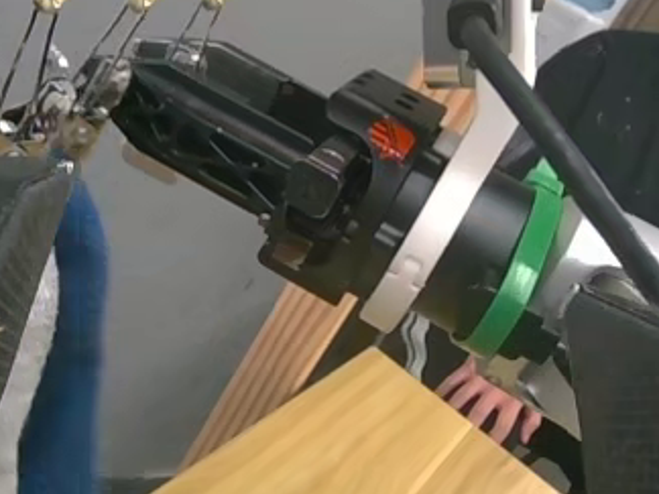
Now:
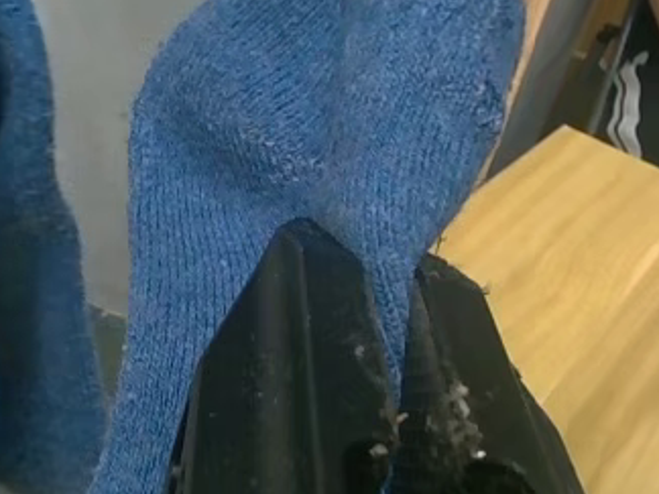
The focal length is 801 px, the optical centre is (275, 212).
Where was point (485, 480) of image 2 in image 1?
on the gripper
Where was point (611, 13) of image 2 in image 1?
hidden
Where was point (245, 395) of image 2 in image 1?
on the gripper
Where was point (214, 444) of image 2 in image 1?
on the gripper
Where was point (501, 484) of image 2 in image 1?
on the gripper
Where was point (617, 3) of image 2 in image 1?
hidden
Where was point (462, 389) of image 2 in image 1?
on the gripper
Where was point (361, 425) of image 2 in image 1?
on the gripper
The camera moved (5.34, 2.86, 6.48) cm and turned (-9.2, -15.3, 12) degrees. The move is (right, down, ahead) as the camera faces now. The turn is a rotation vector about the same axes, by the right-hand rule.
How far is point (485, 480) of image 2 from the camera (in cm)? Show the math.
Match in image 1: it moves with the camera, so can't triangulate
Estimated depth ≈ 6.1 cm
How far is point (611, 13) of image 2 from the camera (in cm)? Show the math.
Match in image 1: hidden, so can't triangulate
Estimated depth ≈ 106.0 cm
